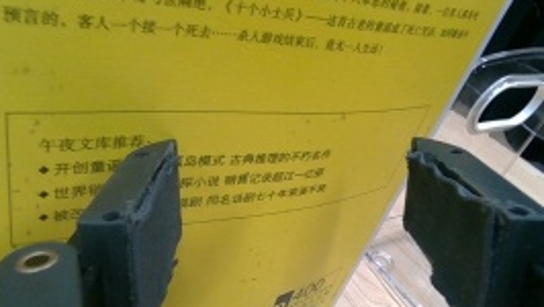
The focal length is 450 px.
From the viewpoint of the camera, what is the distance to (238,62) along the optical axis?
10.3 centimetres

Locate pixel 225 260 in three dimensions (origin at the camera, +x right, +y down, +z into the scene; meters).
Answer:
(-0.015, 0.034, 0.142)

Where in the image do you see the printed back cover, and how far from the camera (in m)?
(213, 48), 0.098 m

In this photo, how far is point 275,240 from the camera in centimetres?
15.0

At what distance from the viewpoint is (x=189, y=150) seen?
0.358 feet

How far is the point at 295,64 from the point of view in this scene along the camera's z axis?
111mm

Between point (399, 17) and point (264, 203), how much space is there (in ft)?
0.214

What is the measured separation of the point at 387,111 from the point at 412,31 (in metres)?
0.026

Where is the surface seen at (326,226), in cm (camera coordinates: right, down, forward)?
(1.9, 2.6, 16.2)

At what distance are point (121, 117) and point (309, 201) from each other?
0.237 feet

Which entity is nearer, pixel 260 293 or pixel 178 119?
pixel 178 119

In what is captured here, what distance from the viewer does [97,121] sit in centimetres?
9.4

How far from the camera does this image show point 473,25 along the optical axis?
13.7cm

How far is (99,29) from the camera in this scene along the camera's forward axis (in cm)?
8.4

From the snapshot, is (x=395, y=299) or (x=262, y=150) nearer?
(x=262, y=150)

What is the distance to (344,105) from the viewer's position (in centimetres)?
12.9

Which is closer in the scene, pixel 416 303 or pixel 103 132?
pixel 103 132

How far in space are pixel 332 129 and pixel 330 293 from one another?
97mm
